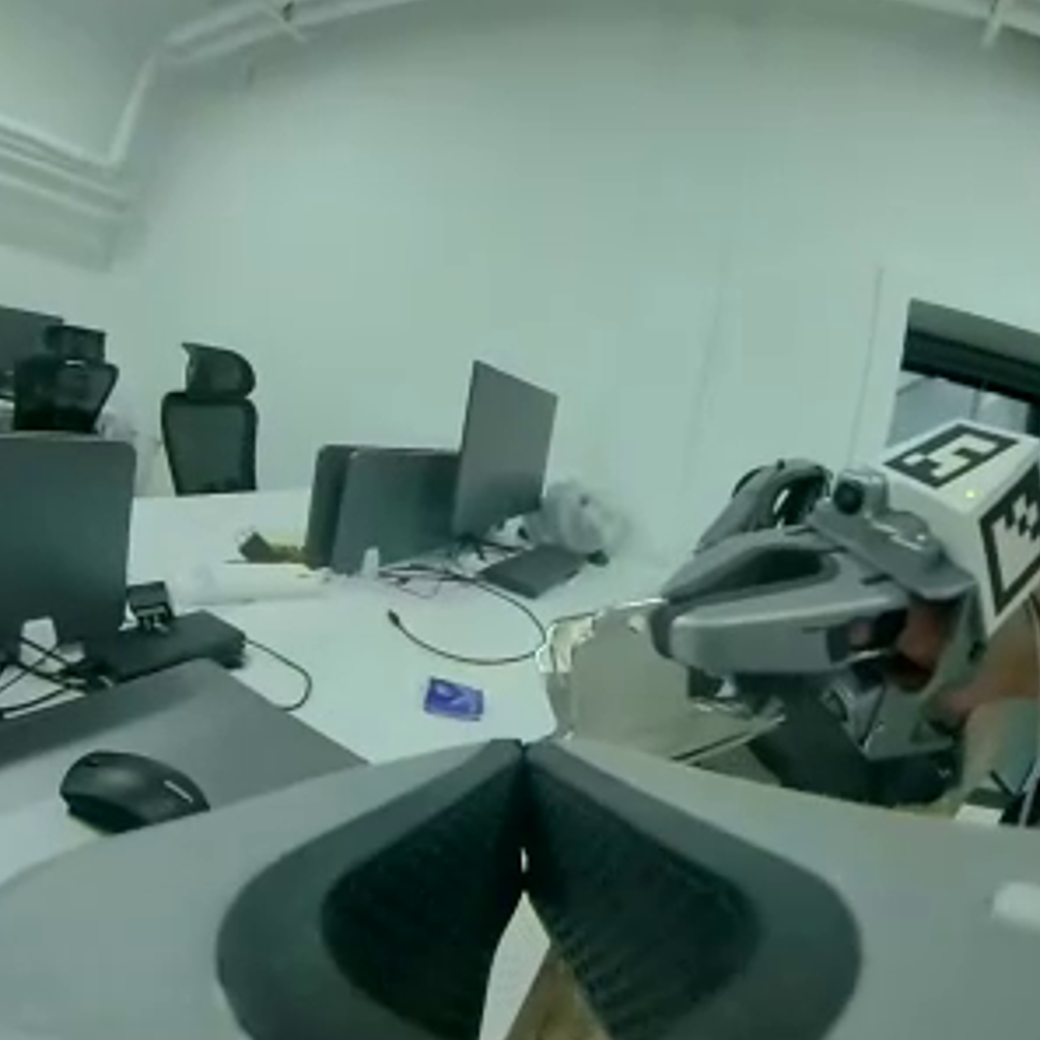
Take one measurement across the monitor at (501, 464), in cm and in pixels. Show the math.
Real span ≈ 35.8 cm
Opposite edges: (492, 525), (516, 380)
Span in pixels = √((516 - 492)² + (525 - 380)²) = 147 px
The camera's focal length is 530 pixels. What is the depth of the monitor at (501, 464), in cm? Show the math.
Depth = focal length · real span / span in pixels = 530 · 35.8 / 147 = 129.1 cm
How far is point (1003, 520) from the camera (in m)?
0.177
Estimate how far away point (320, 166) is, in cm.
223.0
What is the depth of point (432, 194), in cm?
202.4
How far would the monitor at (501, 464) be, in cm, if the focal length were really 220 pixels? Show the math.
Depth = focal length · real span / span in pixels = 220 · 35.8 / 147 = 53.6 cm
